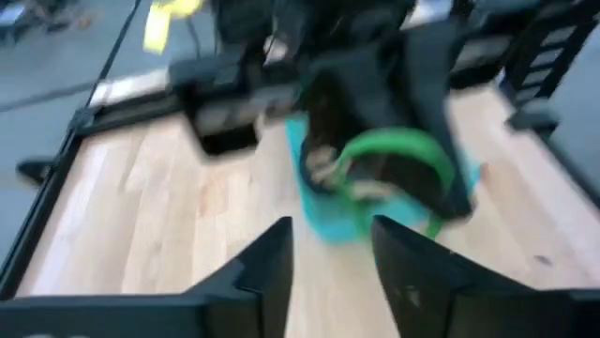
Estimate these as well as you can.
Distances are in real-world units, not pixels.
### Can you estimate how far pixel column 469, row 243 is from pixel column 483, row 53? Tell me briefly.
They're about 23.3 centimeters apart.

### Distance of pixel column 42, row 123 from the lens? Tell me briefly.
About 220.6 centimeters.

### How much distance lies between pixel column 543, row 253 and pixel column 408, row 211, point to point? Tell me briefly.
Roughly 14.0 centimeters.

### is pixel column 469, row 243 more distant from the lens than pixel column 483, row 53
yes

### Pixel column 100, row 222 and pixel column 42, row 123: distance? Tell me briefly.
Roughly 242.1 centimeters in a straight line.

### How much farther off is pixel column 100, row 222 than pixel column 420, row 206? Tell me briefly.
Approximately 32.5 centimeters.

### Work out how far pixel column 543, row 253 is from the camera's viewpoint. Tell me briefly.
Close to 30.9 centimeters.

### Give me the depth of pixel column 408, row 211. Tell me briefly.
That's 33.1 centimeters.

